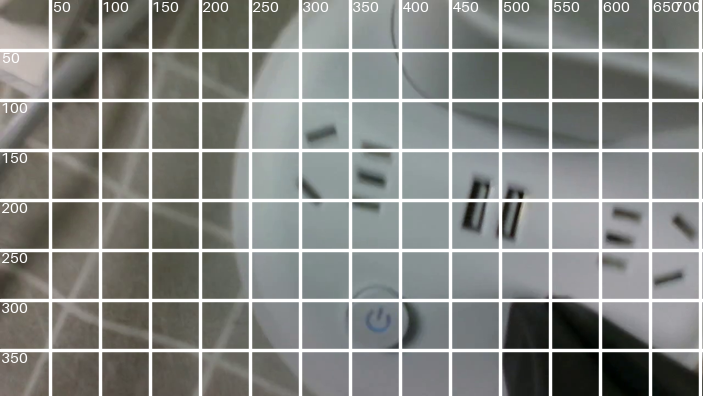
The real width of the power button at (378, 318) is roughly 0.6 inches.
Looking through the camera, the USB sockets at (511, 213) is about 5.0 inches away.
